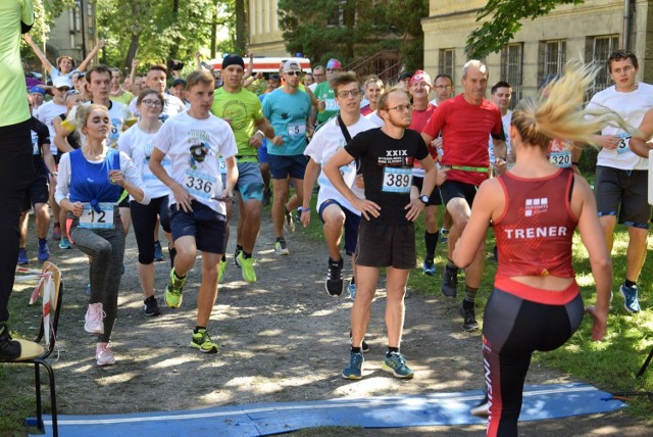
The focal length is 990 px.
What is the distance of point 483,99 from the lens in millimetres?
8906

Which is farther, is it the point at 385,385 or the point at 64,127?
the point at 64,127

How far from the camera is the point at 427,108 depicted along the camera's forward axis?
11.3 meters

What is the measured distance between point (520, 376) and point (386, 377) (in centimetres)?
264

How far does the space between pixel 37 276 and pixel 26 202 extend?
5.28 meters

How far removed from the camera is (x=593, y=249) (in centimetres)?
449

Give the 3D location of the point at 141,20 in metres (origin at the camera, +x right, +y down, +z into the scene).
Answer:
(-8.59, -9.15, 46.03)

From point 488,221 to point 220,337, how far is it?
13.9ft

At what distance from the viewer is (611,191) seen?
909 centimetres

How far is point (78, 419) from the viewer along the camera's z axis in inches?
241

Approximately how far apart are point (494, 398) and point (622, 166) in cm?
497

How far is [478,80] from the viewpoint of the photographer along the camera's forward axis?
8.64 meters

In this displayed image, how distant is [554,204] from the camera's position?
4.43m

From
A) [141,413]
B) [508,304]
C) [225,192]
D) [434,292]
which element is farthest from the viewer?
[434,292]

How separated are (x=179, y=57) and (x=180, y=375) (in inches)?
2002

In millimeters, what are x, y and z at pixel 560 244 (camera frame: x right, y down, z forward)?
(1059, 118, 4488)

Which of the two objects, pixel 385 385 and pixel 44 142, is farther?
pixel 44 142

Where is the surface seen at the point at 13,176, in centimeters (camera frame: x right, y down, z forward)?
(-134, -18, 427)

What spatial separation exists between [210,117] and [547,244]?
4.22 m

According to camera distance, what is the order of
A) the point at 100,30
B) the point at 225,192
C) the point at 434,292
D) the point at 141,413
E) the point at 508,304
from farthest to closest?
the point at 100,30, the point at 434,292, the point at 225,192, the point at 141,413, the point at 508,304

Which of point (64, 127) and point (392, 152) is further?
point (64, 127)

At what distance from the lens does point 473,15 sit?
90.7 feet

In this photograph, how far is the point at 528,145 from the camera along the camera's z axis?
4551 millimetres
